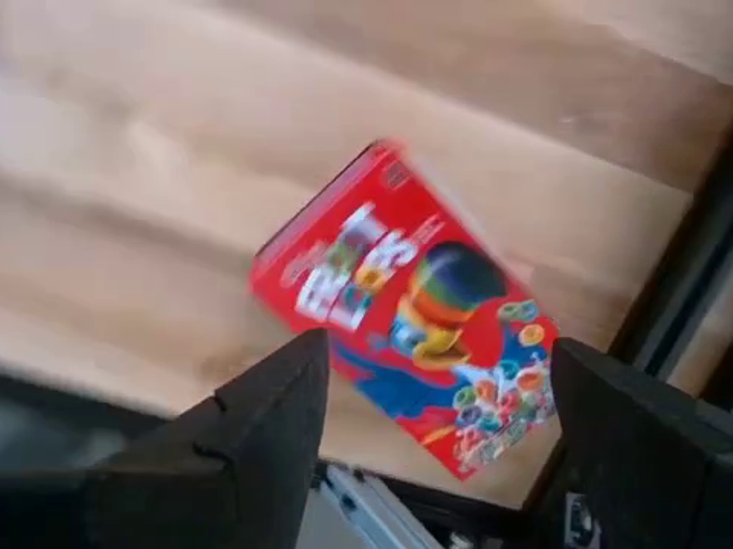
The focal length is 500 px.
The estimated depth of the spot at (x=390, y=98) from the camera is 0.199 metres.
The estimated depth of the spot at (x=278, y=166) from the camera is 0.210 metres.
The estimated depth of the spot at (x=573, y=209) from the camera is 0.212 metres.
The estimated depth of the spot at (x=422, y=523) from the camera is 0.262 metres.
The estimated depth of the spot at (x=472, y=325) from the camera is 0.210 metres.
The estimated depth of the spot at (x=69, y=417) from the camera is 0.252 metres.
